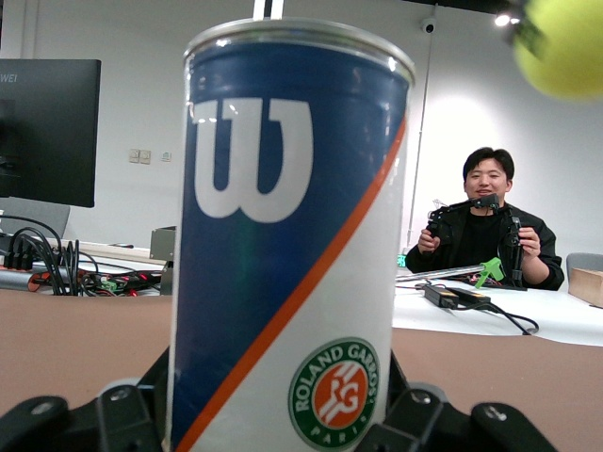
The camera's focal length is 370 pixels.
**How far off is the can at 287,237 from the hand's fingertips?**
around 95 mm

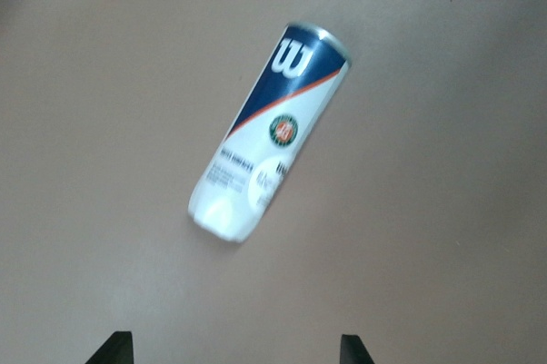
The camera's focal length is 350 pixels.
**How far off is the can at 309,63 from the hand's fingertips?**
around 261 mm

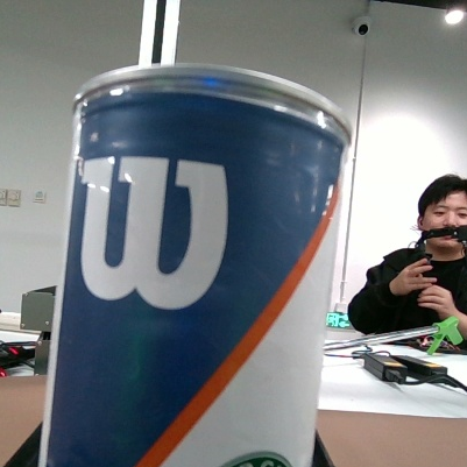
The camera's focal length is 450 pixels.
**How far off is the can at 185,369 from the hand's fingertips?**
around 85 mm

